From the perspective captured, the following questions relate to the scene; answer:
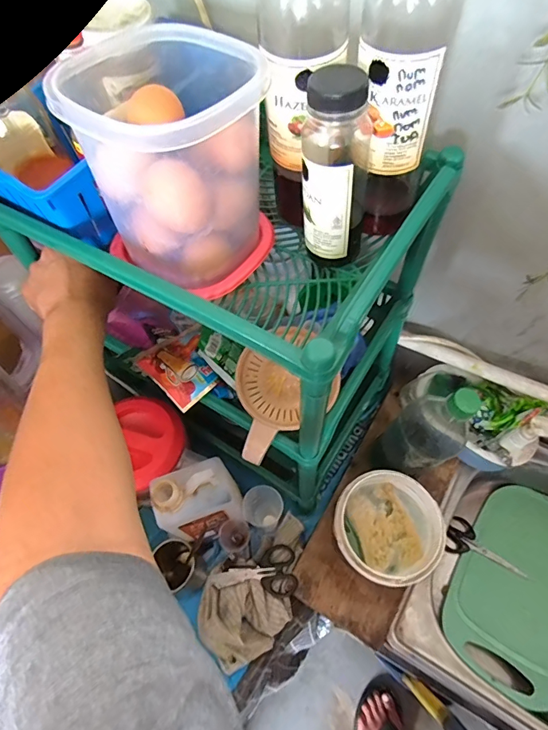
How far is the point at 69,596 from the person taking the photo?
22.6 cm

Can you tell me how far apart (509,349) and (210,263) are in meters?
0.47

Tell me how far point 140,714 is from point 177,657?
0.03 m

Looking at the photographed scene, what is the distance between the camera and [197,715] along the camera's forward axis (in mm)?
186

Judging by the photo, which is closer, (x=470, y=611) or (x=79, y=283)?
(x=79, y=283)

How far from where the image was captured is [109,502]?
300 mm

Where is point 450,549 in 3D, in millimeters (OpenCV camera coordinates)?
(322, 337, 799)

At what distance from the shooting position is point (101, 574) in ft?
0.79

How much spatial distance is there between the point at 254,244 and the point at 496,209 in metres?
0.28

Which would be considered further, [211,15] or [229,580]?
[229,580]

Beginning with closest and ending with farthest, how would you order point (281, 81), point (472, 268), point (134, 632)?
point (134, 632)
point (281, 81)
point (472, 268)

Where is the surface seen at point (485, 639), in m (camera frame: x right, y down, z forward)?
(0.346, 0.449, 0.718)

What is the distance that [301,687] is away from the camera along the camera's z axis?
1.22 meters

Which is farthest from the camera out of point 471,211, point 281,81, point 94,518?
point 471,211

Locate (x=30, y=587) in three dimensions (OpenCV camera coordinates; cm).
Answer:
(-13.2, 12.0, 23.7)

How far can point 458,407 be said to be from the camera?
0.46m

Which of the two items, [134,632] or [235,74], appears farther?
[235,74]

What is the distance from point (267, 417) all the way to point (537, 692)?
627 millimetres

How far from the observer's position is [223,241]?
1.258 feet

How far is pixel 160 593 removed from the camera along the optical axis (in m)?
0.25

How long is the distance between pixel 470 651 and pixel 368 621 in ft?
0.79

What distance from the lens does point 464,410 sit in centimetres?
45.7

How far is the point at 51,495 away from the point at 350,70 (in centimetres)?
34.2
